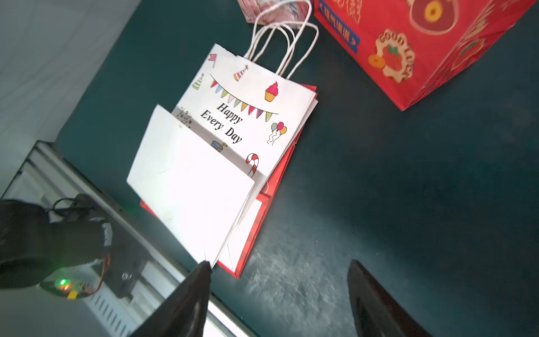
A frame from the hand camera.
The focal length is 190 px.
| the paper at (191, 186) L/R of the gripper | left |
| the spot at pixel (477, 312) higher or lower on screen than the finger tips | lower |
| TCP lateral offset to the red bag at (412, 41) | right by 14 centimetres |
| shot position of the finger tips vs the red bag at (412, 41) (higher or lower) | lower |
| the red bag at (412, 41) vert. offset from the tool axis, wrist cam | up by 11 centimetres |
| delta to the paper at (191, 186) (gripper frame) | left by 12 centimetres, down by 6 centimetres, forward by 16 centimetres |
